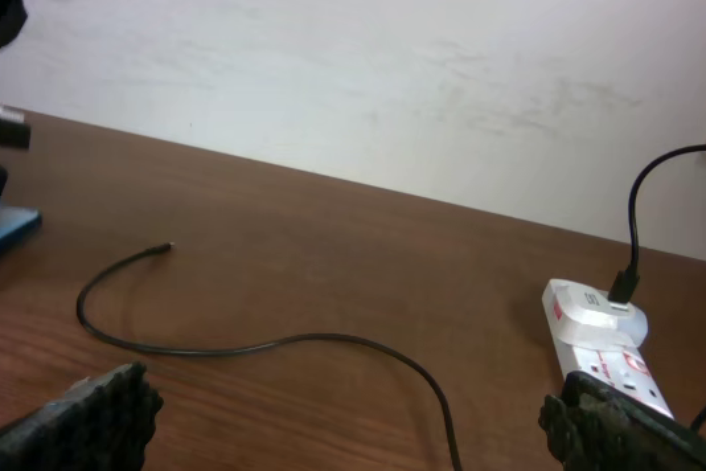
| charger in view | Yes. |
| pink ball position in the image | Not in view. |
